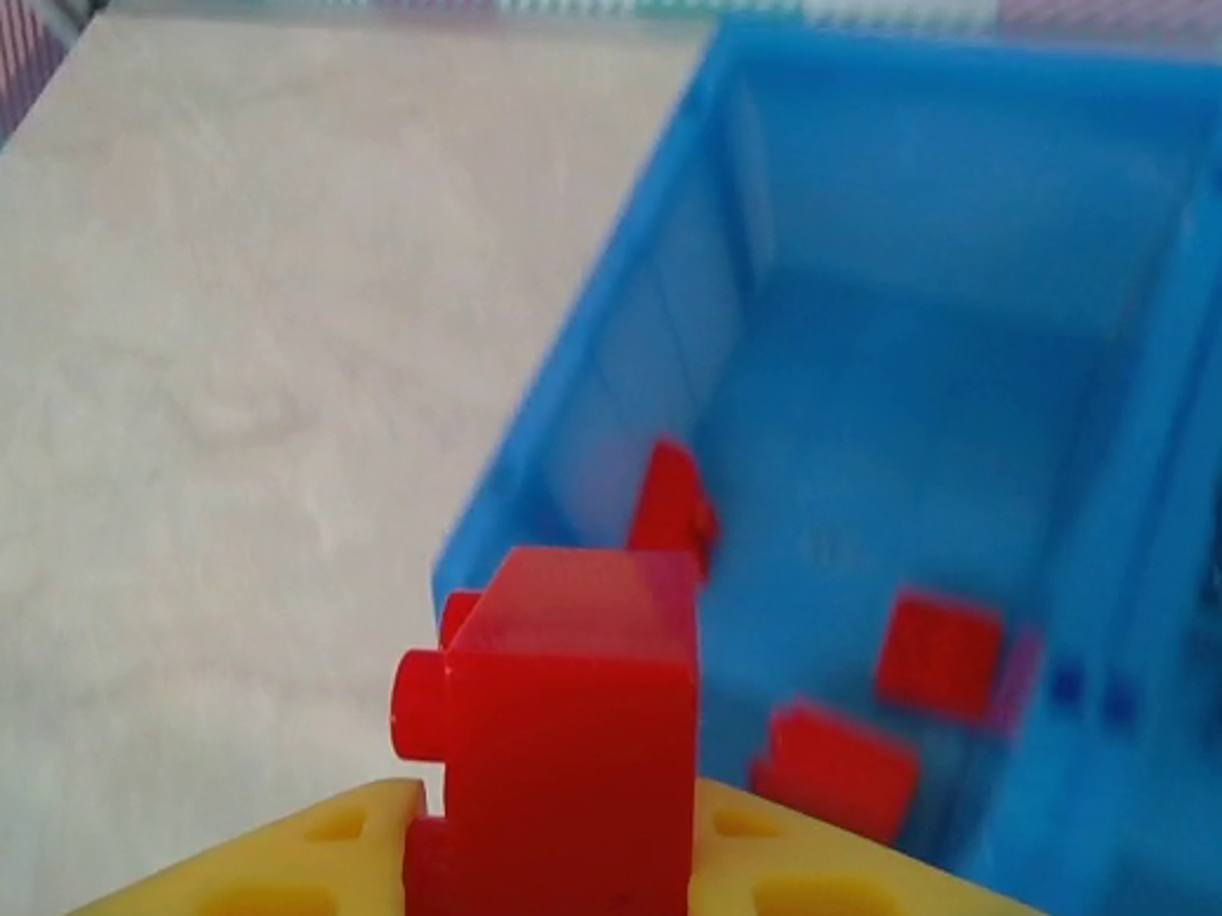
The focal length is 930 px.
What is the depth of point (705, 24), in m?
0.462
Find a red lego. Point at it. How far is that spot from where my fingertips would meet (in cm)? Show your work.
Where the fingertips would meet: at (542, 832), depth ≈ 9.3 cm
Red lego: at (575, 787), depth ≈ 6.4 cm
Ahead = object depth - fingertip depth = 6.4 - 9.3 = -2.9 cm
Right of the fingertips ≈ 0.2 cm
Down from the fingertips ≈ -1.4 cm
Distance = √(ahead² + right² + down²) = √((-2.9)² + 0.2² + (-1.4)²) = 3.2 cm
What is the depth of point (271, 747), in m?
0.363
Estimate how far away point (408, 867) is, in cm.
7.2
